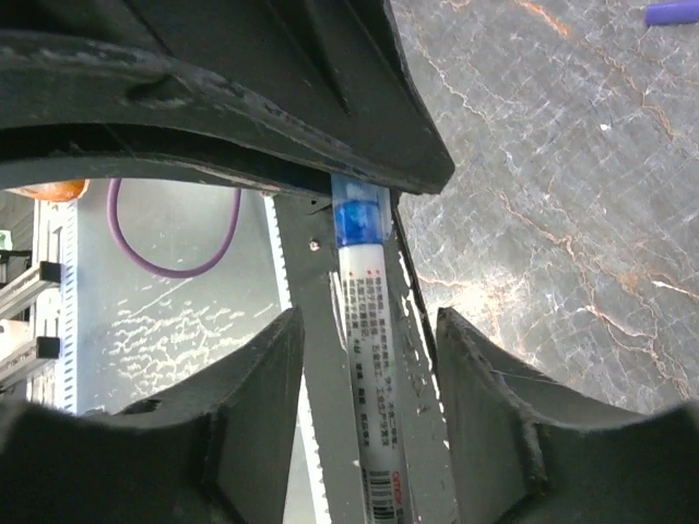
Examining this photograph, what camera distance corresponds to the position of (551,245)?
0.310 m

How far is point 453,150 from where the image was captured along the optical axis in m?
0.368

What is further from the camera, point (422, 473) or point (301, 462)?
point (422, 473)

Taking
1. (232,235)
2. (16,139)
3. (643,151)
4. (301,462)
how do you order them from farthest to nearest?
(232,235), (643,151), (301,462), (16,139)

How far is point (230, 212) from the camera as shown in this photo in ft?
1.631

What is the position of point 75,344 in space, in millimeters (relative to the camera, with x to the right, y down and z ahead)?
(-344, 104, 611)

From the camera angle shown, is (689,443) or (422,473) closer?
(689,443)

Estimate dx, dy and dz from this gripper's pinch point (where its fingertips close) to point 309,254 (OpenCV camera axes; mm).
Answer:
(-42, -24, 275)

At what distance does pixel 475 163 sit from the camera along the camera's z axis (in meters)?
0.355

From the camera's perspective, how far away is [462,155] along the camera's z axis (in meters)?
0.362

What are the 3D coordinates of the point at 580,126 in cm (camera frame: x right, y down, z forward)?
(15.9, -9.4, 31.5)

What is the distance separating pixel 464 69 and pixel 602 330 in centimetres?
22.9

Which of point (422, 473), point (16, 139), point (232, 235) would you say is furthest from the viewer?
point (232, 235)

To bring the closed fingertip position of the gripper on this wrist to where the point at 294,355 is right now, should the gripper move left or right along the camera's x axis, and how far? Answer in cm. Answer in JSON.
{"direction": "left", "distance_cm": 1.9}

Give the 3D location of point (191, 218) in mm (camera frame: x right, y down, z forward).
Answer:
(-174, -48, 532)

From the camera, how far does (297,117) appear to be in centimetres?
9.1

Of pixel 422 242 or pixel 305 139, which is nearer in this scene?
pixel 305 139

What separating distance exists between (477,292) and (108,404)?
0.444 meters

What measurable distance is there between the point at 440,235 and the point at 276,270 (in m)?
0.163

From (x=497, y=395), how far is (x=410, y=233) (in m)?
0.302

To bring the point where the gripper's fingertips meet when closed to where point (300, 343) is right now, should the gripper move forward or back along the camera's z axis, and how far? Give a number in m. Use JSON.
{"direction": "back", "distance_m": 0.038}

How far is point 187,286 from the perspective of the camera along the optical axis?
51.1 centimetres

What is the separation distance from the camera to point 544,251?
312 millimetres

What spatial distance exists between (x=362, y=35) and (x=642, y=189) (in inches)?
9.92

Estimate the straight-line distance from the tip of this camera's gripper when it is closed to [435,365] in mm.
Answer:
46

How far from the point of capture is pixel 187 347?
0.490 metres
